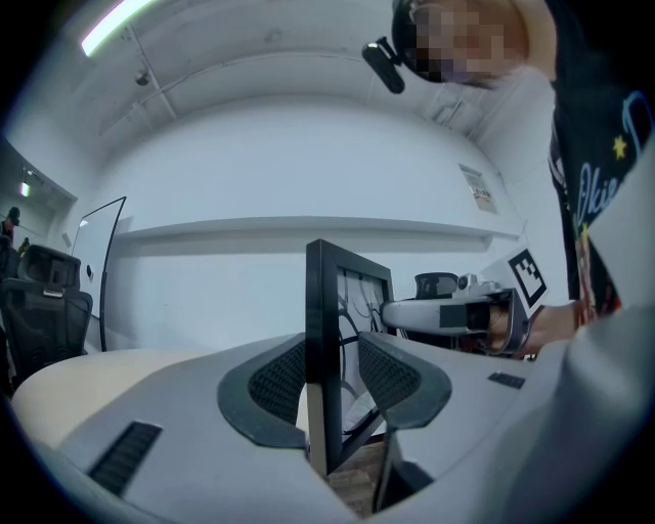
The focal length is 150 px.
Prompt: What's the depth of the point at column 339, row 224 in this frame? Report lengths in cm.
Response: 89.4 centimetres

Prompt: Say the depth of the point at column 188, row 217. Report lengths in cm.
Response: 71.8 centimetres

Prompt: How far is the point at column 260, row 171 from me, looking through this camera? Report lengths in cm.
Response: 83.8 centimetres

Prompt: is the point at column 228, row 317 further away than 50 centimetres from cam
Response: Yes

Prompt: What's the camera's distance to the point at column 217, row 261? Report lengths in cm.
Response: 83.4 centimetres

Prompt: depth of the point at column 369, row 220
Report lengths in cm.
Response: 84.7 centimetres

